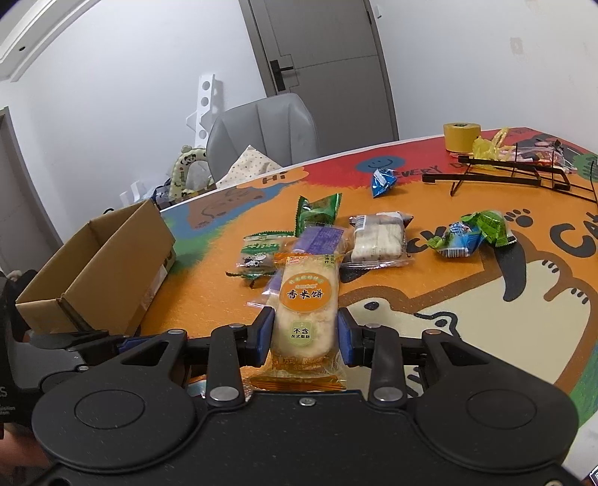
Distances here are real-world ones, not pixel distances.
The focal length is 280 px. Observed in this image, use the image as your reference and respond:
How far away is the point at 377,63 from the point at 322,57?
1.299 ft

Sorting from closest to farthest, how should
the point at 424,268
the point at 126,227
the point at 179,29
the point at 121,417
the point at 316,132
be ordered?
the point at 121,417 < the point at 424,268 < the point at 126,227 < the point at 316,132 < the point at 179,29

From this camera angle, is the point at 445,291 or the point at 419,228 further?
the point at 419,228

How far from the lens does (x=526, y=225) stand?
0.826ft

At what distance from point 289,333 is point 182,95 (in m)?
2.102

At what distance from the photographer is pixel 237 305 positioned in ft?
0.890

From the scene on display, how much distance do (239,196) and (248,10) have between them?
1.755 meters

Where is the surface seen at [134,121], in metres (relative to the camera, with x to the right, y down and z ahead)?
(-1.320, -0.966, 1.705)

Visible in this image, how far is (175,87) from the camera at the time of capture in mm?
1627

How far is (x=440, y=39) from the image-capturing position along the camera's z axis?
0.879m

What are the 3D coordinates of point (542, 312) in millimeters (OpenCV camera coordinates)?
(193, 53, 163)

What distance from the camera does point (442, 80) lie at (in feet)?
3.415

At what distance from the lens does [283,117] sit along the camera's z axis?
3.410 ft

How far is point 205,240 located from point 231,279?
135 millimetres

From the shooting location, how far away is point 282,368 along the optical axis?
12.2 centimetres

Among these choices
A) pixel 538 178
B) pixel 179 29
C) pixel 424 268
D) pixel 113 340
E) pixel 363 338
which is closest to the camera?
pixel 363 338

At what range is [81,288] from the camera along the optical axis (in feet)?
0.636

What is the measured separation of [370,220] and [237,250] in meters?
0.179

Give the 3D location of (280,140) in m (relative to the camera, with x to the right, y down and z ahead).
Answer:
(-0.105, -0.434, 1.086)

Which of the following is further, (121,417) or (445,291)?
(445,291)

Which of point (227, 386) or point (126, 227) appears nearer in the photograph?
point (227, 386)

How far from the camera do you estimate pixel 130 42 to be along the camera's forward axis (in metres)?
1.362

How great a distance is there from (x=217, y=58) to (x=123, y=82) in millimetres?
779
